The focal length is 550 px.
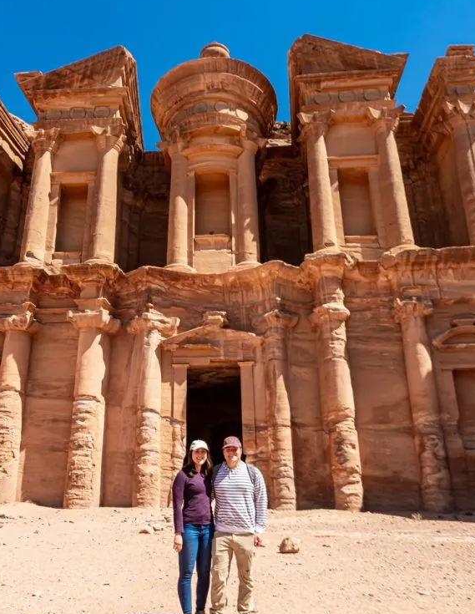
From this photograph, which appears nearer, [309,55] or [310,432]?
[310,432]

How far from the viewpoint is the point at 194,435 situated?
827 inches

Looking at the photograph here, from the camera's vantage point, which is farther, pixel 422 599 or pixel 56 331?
pixel 56 331

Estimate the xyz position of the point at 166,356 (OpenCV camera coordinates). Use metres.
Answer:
(-1.89, 1.31, 14.68)

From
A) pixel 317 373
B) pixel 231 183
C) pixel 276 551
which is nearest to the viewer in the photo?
pixel 276 551

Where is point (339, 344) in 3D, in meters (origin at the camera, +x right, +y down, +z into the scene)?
(2.60, 0.96, 14.04)

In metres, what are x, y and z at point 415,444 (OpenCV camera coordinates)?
(4.33, 3.33, 13.40)

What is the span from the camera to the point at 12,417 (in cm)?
1385

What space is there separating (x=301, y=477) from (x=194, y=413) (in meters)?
8.51

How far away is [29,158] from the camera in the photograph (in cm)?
2062

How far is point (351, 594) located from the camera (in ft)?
21.6

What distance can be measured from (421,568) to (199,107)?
49.0 ft

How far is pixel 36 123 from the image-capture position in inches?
715

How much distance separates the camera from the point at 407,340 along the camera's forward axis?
14.3m

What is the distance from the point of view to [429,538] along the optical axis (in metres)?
9.64

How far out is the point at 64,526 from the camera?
11.0 metres

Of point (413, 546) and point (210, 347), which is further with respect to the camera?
point (210, 347)

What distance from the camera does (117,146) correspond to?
17621 millimetres

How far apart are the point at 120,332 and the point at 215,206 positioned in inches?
214

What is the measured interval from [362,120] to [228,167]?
15.0 feet

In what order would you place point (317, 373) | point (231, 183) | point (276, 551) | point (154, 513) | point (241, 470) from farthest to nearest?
1. point (231, 183)
2. point (317, 373)
3. point (154, 513)
4. point (276, 551)
5. point (241, 470)

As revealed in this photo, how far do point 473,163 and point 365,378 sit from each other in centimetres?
757

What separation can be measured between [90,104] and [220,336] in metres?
9.36
